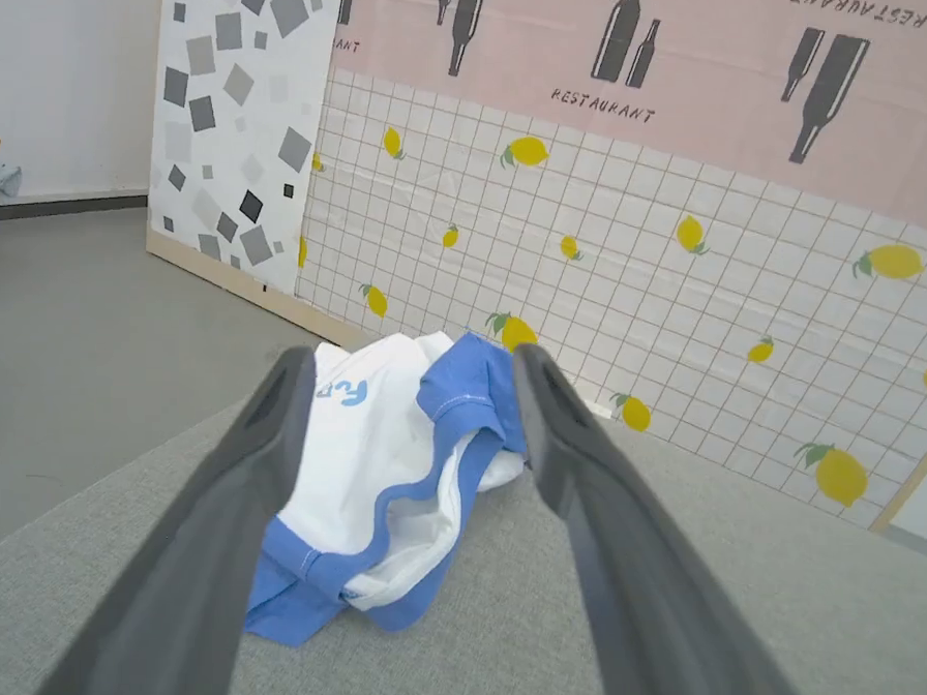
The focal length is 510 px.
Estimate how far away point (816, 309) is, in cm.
78.8
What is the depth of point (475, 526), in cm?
32.8
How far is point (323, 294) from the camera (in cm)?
127.0
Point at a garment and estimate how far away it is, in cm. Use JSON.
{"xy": [415, 428], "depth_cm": 29.0}
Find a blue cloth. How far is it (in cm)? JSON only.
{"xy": [465, 394], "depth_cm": 27.3}
